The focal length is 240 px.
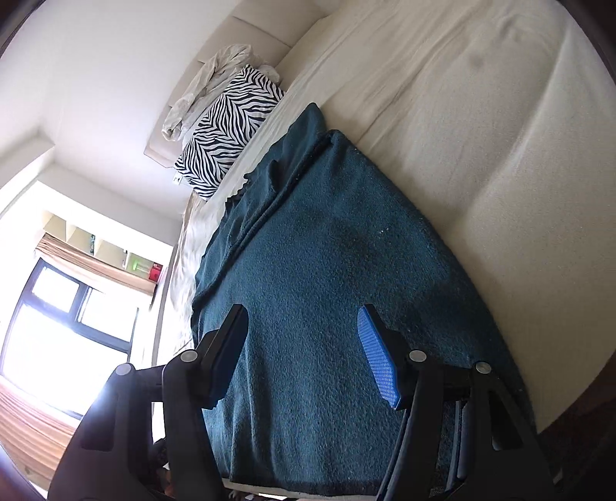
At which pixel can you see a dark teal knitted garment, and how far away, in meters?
(327,290), 0.191 meters

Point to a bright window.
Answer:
(58, 316)

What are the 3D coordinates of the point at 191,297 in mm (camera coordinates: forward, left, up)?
(519, 258, -121)

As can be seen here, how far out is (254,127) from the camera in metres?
0.788

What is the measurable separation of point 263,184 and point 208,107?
31.71 inches

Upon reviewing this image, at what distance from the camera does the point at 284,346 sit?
0.679ft

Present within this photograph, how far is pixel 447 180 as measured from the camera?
0.136 metres

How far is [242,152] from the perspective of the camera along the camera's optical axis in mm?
816

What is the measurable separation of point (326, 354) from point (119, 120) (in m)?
2.503

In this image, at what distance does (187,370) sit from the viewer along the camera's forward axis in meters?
0.065

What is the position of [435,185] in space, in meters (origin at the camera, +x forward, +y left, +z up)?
(0.144, -0.095, 0.043)

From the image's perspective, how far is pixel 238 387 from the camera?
0.239 m

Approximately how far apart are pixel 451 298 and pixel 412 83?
0.770 feet

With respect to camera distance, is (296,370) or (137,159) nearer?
(296,370)

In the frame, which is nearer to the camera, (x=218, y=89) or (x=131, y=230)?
(x=218, y=89)

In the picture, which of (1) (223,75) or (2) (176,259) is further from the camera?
(2) (176,259)

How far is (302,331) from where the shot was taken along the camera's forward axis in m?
0.196

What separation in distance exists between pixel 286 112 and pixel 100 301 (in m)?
3.012

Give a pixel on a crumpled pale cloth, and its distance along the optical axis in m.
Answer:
(208, 85), 0.853 m

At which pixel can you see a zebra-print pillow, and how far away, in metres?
(227,126), 0.816 metres

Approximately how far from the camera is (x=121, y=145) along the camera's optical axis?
1.665 meters
